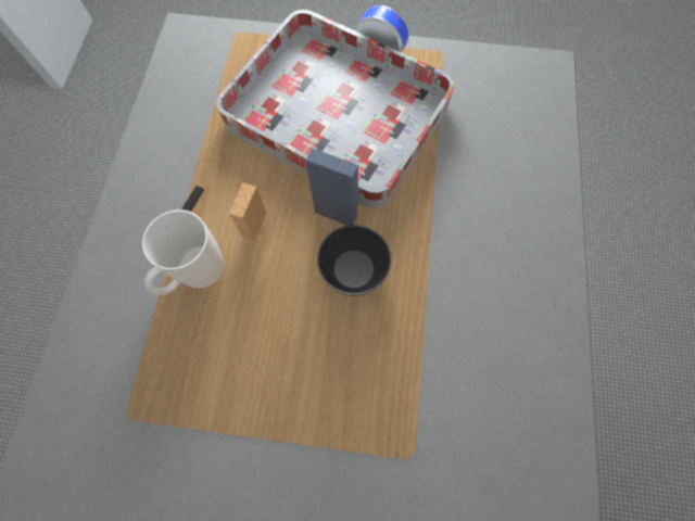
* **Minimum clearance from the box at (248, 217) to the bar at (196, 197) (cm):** 8.8 centimetres
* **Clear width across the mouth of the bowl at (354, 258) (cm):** 9.7 centimetres
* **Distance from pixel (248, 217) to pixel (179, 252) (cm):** 12.2 centimetres
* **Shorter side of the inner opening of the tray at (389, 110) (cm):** 23.4 centimetres
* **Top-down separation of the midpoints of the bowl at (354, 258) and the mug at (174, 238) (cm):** 22.3 centimetres
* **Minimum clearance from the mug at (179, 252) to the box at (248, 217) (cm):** 3.3 centimetres
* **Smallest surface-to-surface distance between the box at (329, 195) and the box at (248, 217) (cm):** 7.2 centimetres
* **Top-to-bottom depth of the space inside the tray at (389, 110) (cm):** 4.6 centimetres
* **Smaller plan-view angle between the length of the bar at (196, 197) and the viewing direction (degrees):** 24°
